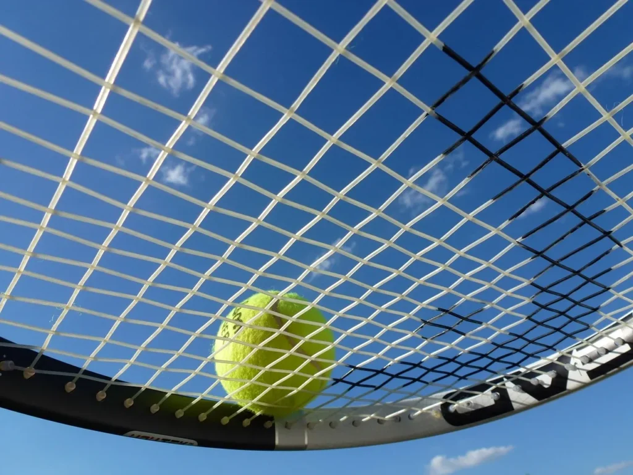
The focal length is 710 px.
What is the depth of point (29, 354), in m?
0.32
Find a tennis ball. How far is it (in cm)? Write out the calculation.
Position in the image: (271, 357)
Opposite edges: (266, 414), (276, 292)
Size in the image = √((276 - 266)² + (414 - 292)²) = 122 px
Actual size ≈ 6.6 cm
Distance = focal length · actual size / size in the image = 710 · 6.6 / 122 = 38.4 cm
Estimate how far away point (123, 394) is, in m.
0.35
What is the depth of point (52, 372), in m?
0.33
